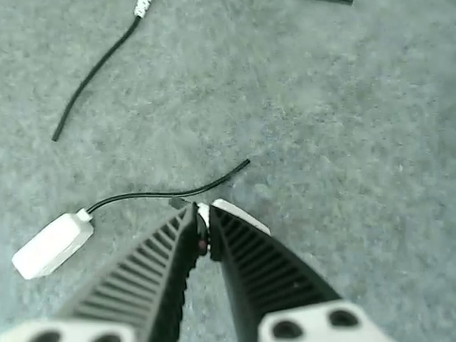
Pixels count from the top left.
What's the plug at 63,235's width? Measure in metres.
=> 0.029 m
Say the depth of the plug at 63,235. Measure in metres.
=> Roughly 0.256 m.
